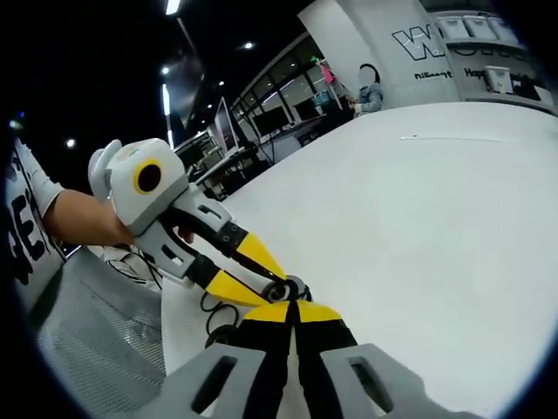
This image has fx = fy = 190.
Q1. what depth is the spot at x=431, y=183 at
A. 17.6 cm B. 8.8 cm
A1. A.

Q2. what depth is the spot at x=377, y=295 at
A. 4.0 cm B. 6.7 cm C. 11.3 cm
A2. C.

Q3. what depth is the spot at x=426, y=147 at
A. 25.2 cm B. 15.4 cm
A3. A.

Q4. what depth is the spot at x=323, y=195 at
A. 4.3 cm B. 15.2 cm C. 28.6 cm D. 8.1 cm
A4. C.

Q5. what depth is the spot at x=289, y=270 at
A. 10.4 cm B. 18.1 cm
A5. B.

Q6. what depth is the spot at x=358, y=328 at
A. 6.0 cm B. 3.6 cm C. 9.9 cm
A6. C.

